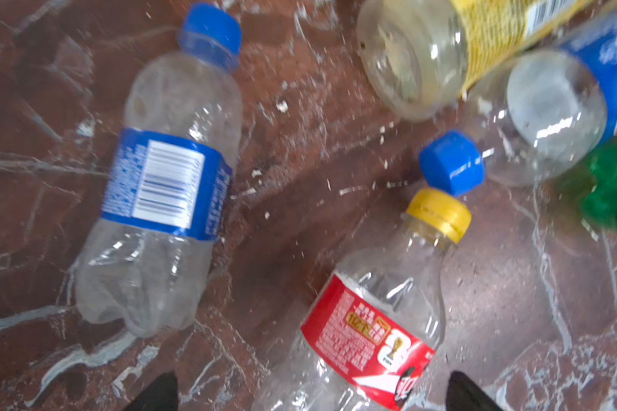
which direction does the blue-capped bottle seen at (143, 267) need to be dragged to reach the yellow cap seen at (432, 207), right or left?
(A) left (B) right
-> (B) right
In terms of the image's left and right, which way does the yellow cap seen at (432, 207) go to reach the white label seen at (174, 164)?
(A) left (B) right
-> (A) left
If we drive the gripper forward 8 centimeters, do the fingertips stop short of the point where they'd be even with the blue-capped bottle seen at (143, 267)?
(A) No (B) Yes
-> (A) No
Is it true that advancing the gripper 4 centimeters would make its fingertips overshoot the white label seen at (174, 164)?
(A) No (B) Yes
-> (A) No
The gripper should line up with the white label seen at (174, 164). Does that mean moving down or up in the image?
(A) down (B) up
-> (B) up
